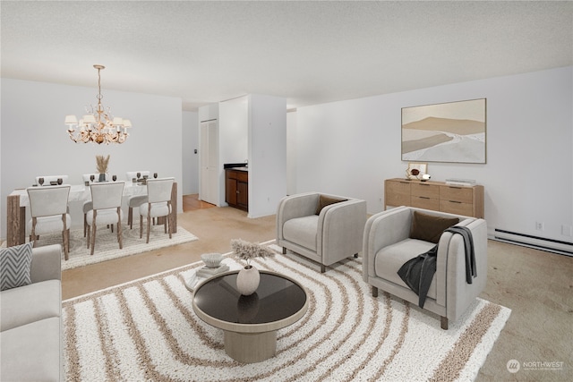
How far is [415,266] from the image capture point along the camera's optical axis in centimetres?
246

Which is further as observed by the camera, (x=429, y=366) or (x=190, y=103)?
(x=190, y=103)

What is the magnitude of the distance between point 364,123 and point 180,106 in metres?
3.87

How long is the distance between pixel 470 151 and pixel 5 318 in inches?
225

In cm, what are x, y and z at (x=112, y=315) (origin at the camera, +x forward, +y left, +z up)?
(252, 143, -102)

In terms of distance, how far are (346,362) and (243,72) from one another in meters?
3.75

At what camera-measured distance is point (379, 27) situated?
9.03 feet

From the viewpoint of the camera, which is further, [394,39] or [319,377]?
[394,39]

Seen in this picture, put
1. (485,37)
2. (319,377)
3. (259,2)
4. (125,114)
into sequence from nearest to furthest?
1. (319,377)
2. (259,2)
3. (485,37)
4. (125,114)

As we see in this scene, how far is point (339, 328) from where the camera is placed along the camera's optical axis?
2.35 meters

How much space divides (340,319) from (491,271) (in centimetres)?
215

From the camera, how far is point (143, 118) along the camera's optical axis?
19.6 ft

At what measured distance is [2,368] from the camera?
4.32 ft

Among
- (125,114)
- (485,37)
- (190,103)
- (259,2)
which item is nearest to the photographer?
(259,2)

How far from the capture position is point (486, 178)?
4.81m

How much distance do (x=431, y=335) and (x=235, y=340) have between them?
1.44 m

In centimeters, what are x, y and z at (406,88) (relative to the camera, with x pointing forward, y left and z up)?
(542, -210, 181)

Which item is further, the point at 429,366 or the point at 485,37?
the point at 485,37

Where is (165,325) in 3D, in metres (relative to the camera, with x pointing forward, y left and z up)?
(2.39, 0.94, -1.04)

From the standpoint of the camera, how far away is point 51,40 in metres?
3.06

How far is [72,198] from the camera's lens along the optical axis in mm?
4172

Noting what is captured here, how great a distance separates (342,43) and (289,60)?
80cm

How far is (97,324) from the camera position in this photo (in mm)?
2391
